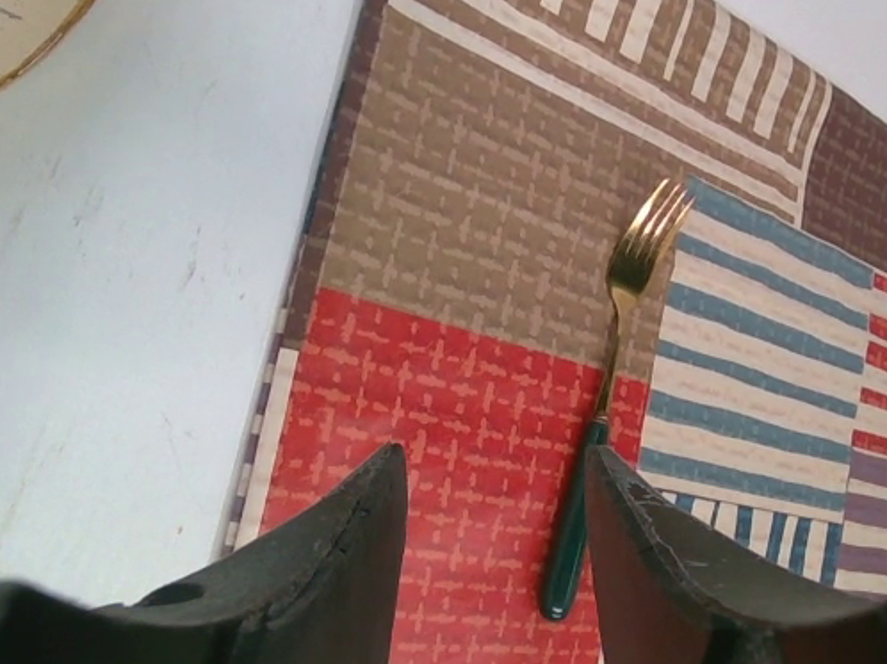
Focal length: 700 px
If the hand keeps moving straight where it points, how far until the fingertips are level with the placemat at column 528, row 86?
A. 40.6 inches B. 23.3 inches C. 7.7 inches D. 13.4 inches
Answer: C
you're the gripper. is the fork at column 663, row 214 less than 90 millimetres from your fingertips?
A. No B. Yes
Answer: A
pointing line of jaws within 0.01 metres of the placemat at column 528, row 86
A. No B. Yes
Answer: A
